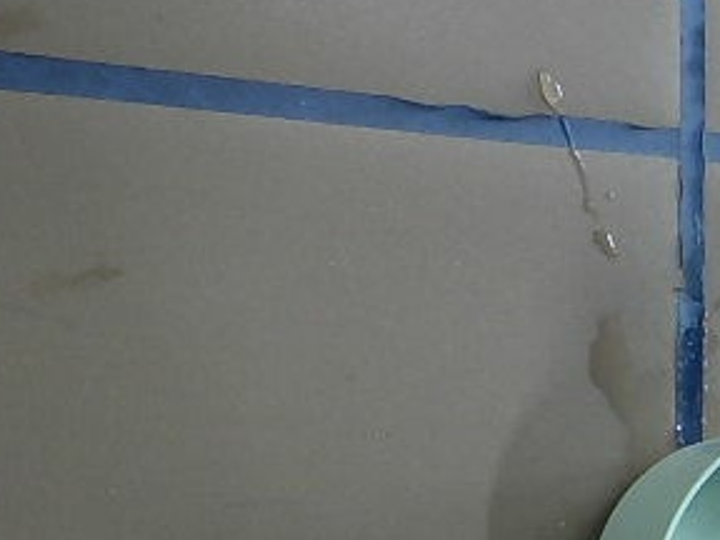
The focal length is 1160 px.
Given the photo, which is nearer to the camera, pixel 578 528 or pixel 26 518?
pixel 26 518

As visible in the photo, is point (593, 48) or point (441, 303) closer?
point (441, 303)

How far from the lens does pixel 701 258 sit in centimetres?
38.2

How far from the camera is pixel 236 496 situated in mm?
317

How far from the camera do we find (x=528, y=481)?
1.158ft

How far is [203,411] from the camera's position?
315 mm

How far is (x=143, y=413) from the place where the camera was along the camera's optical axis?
308 millimetres

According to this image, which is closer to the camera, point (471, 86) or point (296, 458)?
point (296, 458)

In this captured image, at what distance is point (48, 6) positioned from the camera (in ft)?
1.00

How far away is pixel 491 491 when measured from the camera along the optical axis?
348 millimetres

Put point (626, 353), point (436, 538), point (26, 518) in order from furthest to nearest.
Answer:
1. point (626, 353)
2. point (436, 538)
3. point (26, 518)

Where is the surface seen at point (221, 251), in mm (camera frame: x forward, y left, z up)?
(319, 38, 5)

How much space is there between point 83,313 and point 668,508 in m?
0.17

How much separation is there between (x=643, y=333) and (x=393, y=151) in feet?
0.33

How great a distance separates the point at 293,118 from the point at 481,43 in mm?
66

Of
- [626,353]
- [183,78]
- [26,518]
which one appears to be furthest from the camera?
[626,353]

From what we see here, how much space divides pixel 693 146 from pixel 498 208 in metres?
0.07

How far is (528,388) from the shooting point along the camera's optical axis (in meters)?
0.35

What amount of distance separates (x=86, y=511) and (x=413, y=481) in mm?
95

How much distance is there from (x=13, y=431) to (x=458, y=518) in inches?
5.18

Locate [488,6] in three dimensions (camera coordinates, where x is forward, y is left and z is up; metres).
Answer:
(0.356, -0.039, 0.080)

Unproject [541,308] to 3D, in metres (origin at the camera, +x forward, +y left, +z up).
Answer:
(0.358, -0.055, -0.012)

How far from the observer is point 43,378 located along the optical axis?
29.8 cm
